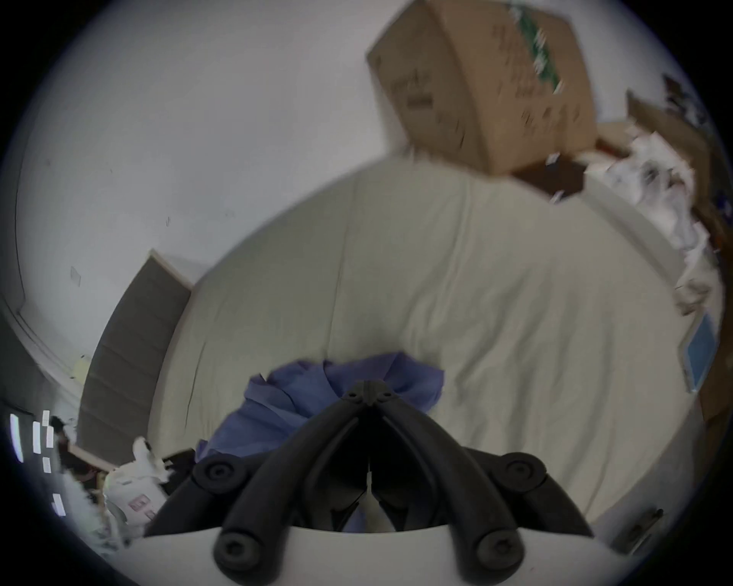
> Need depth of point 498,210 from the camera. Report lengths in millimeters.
Around 336 millimeters
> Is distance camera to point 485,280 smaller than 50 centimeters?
Yes
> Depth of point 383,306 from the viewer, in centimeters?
Around 32.0 centimeters
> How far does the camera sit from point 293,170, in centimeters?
Around 83.7 centimeters
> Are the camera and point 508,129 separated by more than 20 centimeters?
Yes
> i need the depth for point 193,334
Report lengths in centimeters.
Around 61.9 centimeters
